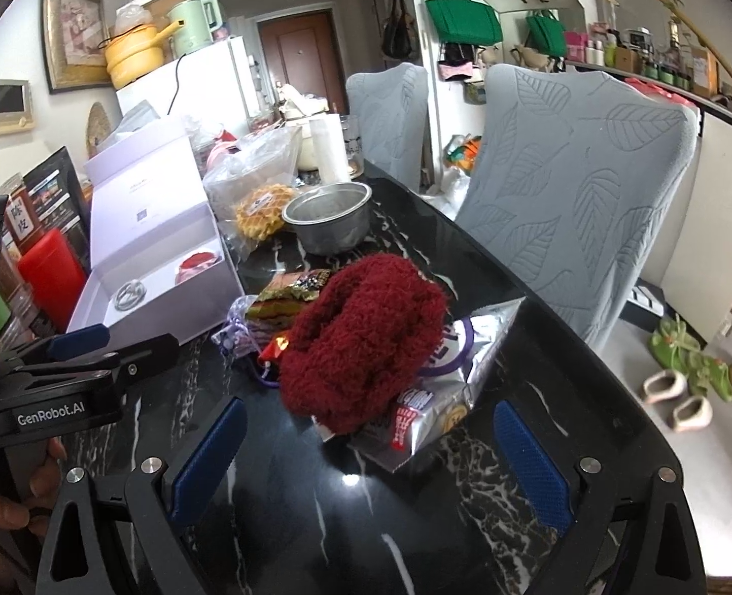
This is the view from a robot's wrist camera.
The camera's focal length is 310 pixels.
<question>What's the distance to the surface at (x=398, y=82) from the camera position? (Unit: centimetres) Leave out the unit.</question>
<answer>67.3</answer>
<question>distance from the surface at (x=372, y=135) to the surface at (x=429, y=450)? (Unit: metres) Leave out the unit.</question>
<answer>0.787</answer>
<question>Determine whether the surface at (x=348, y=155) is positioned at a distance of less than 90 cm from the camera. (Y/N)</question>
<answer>Y</answer>
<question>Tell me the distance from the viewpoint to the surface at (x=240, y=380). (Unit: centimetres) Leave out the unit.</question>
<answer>22.5</answer>
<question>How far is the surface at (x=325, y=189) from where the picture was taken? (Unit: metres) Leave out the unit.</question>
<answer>0.357</answer>
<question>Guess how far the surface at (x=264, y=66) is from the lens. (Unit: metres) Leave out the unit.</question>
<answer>2.832</answer>
